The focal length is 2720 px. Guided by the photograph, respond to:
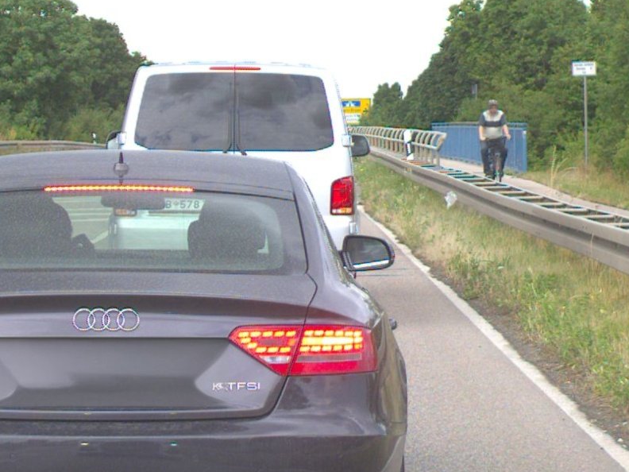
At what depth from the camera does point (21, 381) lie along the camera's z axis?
7.66 meters

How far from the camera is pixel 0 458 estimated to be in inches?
299

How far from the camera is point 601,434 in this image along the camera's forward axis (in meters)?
13.3

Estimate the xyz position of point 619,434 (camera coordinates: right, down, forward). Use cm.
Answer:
(149, 96, 1326)

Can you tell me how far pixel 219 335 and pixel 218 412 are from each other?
220 mm

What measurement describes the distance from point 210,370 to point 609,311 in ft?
36.0

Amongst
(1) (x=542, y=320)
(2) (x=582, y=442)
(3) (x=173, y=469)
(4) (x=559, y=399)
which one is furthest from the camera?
(1) (x=542, y=320)

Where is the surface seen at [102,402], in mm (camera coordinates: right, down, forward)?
(-601, 467, 7728)

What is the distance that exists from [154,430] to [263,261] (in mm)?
677

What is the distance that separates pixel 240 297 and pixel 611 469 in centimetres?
448

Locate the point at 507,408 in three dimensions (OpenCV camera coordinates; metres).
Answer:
(1.03, 0.91, 14.49)

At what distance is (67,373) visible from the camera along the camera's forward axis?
7780mm

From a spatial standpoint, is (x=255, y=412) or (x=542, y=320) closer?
(x=255, y=412)

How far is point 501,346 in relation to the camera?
1847 cm

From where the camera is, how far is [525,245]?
27872 millimetres

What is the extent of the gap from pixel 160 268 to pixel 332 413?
66 centimetres

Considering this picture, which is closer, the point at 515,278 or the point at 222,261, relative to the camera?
the point at 222,261

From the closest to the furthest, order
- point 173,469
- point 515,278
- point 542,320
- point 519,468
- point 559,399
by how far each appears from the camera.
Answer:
point 173,469 < point 519,468 < point 559,399 < point 542,320 < point 515,278

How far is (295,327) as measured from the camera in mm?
7744

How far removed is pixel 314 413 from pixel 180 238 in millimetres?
625

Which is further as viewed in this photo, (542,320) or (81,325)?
(542,320)

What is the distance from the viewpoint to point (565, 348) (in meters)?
17.9

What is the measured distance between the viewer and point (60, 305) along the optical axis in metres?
7.68
